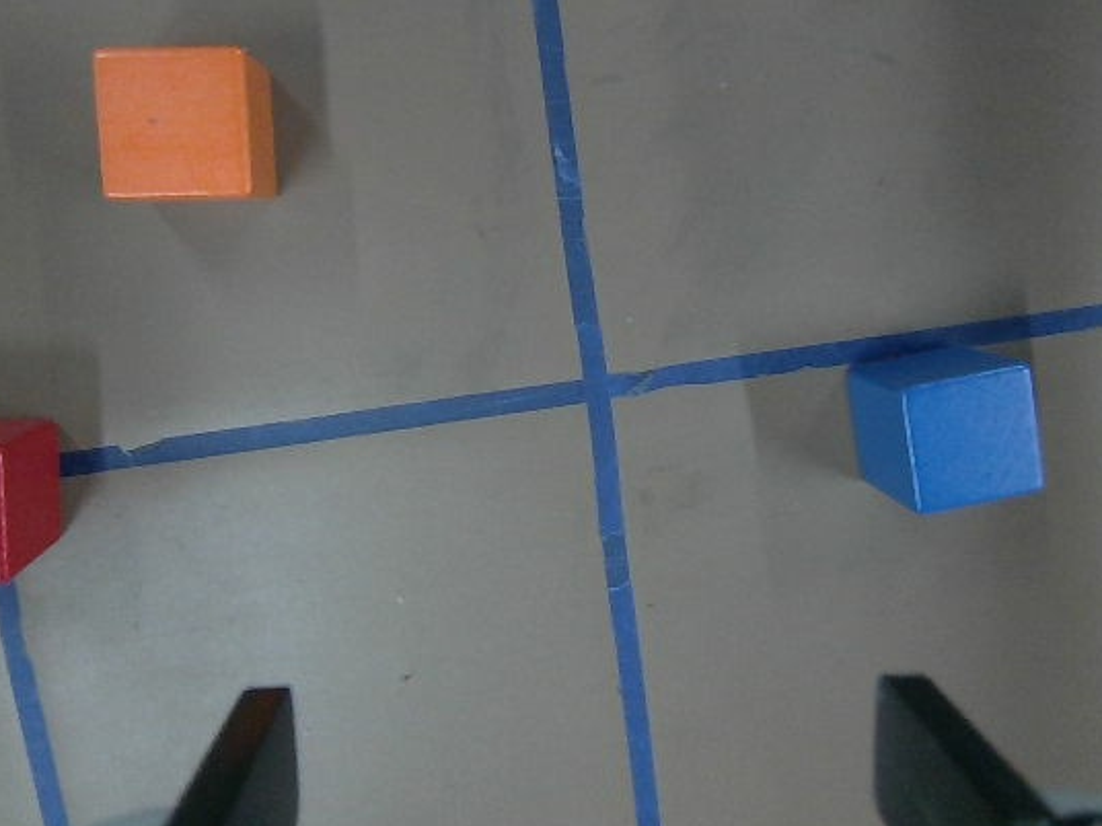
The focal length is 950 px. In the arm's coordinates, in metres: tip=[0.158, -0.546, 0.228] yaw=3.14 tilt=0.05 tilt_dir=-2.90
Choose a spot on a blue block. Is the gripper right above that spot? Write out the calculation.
Blue block: pixel (944, 420)
Spot straight below the gripper: (511, 458)
Error right in the image ≈ 0.154 m
Error up in the image ≈ 0.018 m
Image right, in the arm's axes = (cos(yaw), sin(yaw)) = (cos(3.14), sin(3.14)) = (-1.000, 0.002)
Image up, in the arm's axes = (-sin(yaw), cos(yaw)) = (-0.002, -1.000)
Move = error right × image right + error up × image up = 0.154 × (-1.000, 0.002) + 0.018 × (-0.002, -1.000) = (-0.154, -0.018) m
New position = tip + move = (0.158, -0.546) + (-0.154, -0.018) = (0.004, -0.564) m
Length of the move = √((-0.154)² + (-0.018)²) = 0.155 m
Lined up (within 0.02 m)? 0.155 ≥ 0.02, so no
